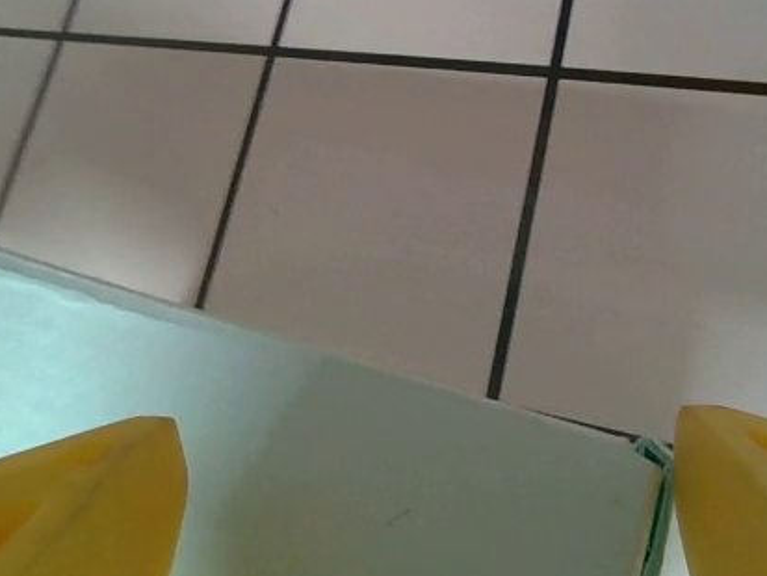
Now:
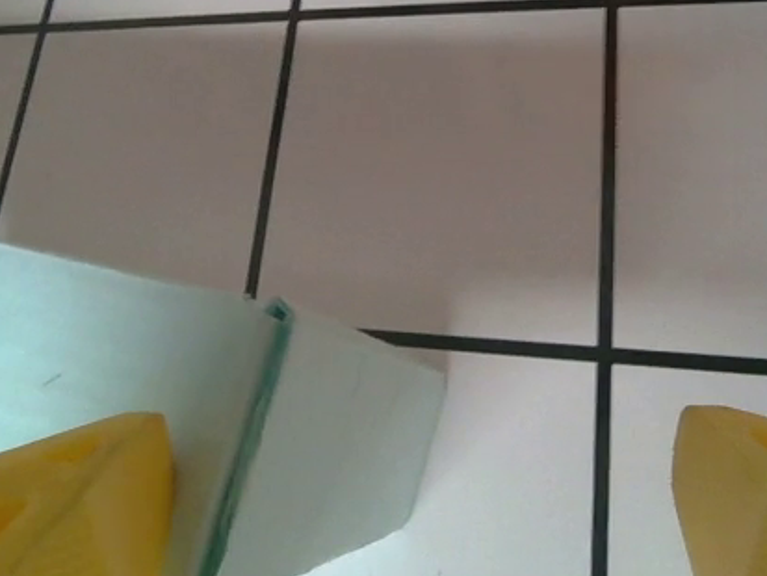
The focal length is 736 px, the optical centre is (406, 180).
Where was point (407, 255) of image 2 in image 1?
[684, 362]
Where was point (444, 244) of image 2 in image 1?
[729, 356]
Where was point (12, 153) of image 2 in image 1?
[235, 183]
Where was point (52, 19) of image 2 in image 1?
[283, 43]
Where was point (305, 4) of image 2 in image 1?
[570, 62]
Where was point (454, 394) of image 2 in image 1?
hidden
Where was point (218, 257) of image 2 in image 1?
[462, 330]
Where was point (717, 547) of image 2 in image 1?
on the gripper
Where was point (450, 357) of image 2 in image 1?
hidden
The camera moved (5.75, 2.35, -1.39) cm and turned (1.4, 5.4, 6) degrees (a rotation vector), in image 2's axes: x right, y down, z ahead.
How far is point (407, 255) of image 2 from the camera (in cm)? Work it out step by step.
Same point in image 1: (684, 362)
Lens distortion: small
Corrected for the turn = (684, 362) rotated by (-1.4, -5.4, -6) degrees = (626, 349)
Parallax in x = 626 - 407 = 219 px
Pixels from centre = 626 - 406 = 220 px
Depth = (focal length × move right - pixels from centre × move ahead) / parallax = (736 × 5.75 - 220 × (-1.39)) / 219 = (4232 - (-305.8)) / 219 = 4537.8 / 219 = 20.7 cm
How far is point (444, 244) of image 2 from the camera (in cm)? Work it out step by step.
Same point in image 1: (729, 356)
Lens distortion: small
Corrected for the turn = (729, 356) rotated by (-1.4, -5.4, -6) degrees = (668, 338)
Parallax in x = 668 - 444 = 224 px
Pixels from centre = 668 - 406 = 262 px
Depth = (focal length × move right - pixels from centre × move ahead) / parallax = (736 × 5.75 - 262 × (-1.39)) / 224 = (4232 - (-364.18)) / 224 = 4596.18 / 224 = 20.5 cm
